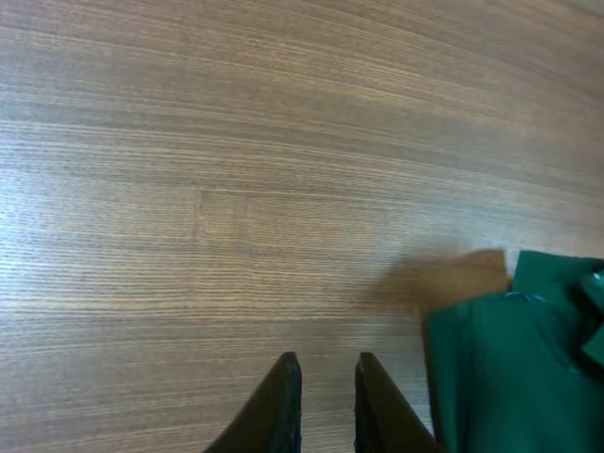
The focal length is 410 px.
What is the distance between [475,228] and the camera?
0.41m

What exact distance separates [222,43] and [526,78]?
1.109 feet

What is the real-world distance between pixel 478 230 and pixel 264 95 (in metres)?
0.25

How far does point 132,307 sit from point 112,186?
92 millimetres

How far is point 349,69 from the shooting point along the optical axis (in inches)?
15.03

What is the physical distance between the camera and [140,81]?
0.33 meters

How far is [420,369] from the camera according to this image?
379 millimetres

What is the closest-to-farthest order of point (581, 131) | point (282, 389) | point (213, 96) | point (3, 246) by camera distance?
point (282, 389), point (3, 246), point (213, 96), point (581, 131)

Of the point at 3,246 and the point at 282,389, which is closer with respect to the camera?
the point at 282,389

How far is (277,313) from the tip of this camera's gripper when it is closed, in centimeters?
25.4

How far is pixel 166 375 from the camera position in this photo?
1.040ft

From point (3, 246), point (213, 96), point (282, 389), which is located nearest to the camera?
point (282, 389)

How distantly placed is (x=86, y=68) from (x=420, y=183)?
0.30 m

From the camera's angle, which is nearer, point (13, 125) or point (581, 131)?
point (13, 125)

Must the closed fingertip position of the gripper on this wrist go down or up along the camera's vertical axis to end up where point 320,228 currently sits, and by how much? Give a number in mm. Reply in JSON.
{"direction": "up", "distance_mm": 32}

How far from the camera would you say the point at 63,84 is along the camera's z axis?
0.31 meters

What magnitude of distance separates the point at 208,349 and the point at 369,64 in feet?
0.96

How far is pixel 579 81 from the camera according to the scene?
471mm

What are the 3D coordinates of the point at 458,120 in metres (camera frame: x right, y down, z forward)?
(0.164, -0.111, 0.414)

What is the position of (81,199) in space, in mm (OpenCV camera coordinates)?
(-161, -20, 310)

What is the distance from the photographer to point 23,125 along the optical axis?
304mm

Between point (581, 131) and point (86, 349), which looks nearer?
point (86, 349)

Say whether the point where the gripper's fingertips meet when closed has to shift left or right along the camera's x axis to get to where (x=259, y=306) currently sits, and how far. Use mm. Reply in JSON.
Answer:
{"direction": "left", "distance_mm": 40}

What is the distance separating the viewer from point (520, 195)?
43.0cm

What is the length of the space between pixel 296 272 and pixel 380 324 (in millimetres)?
94

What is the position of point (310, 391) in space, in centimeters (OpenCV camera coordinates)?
(0.7, 14.1, 34.7)

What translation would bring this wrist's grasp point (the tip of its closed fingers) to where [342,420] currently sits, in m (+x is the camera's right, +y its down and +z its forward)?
(0.030, 0.136, 0.258)
